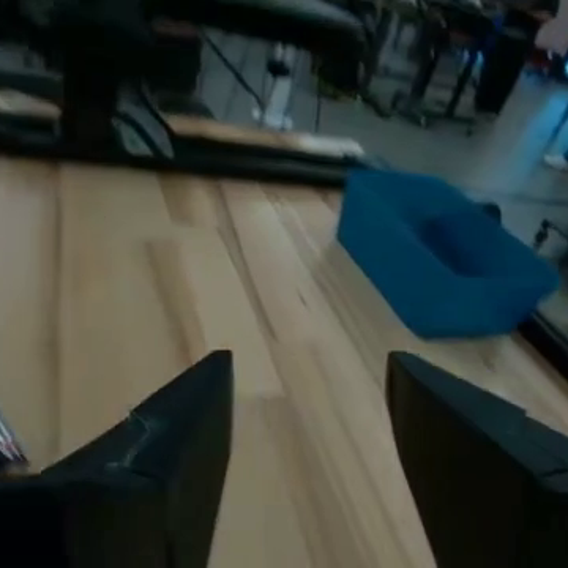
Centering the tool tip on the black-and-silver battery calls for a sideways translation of 13 centimeters left.
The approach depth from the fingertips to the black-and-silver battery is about 9 centimeters.
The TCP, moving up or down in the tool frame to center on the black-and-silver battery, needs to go 10 centimeters down.
